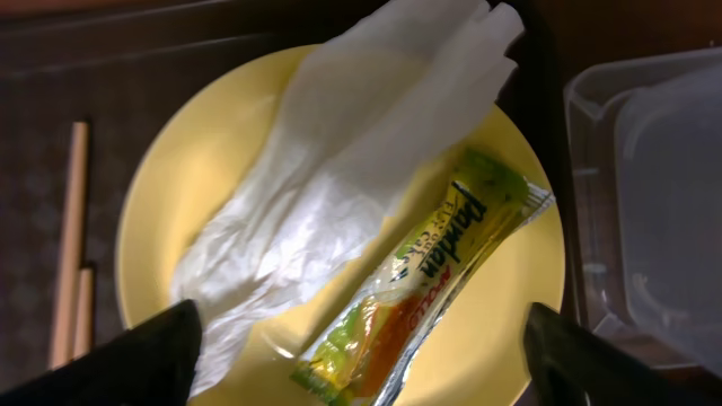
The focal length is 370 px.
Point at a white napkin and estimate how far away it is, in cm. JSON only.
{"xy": [340, 148], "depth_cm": 14.5}
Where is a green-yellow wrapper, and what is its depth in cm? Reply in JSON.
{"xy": [429, 271], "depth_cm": 15.7}
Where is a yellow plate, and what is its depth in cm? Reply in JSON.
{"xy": [238, 148], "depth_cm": 16.6}
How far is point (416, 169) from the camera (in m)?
0.145
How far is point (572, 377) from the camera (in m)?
0.075
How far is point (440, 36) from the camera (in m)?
0.133
